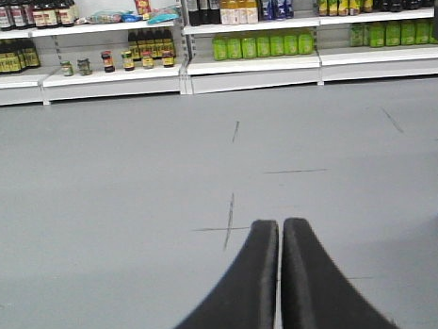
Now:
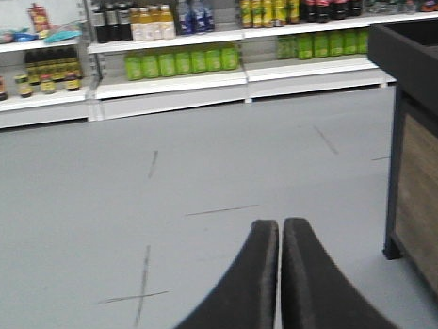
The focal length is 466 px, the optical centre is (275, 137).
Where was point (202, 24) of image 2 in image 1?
[282, 11]
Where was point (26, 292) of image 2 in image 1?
[137, 220]
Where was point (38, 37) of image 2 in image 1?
[142, 18]
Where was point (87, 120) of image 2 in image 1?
[179, 93]
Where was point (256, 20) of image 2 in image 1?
[332, 8]
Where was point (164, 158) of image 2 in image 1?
[244, 128]
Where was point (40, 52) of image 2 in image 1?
[141, 32]
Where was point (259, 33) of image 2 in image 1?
[334, 20]
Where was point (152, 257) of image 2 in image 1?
[235, 203]
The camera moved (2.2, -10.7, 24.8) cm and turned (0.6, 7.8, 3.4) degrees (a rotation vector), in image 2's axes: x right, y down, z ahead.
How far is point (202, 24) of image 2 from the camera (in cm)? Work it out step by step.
In image 1: (282, 11)
Lens distortion: small
Without the rotation = (282, 11) rotated by (-0.6, -7.8, -3.4) degrees = (211, 17)
Shift in x = 211 − 202 = 9 px, too small to triangulate
Estimated depth ≈ 284.9 cm
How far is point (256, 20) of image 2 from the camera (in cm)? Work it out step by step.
In image 1: (332, 8)
Lens distortion: small
Without the rotation = (332, 8) rotated by (-0.6, -7.8, -3.4) degrees = (261, 13)
Shift in y = 13 − 20 = -7 px, too small to triangulate
Estimated depth ≈ 290.7 cm
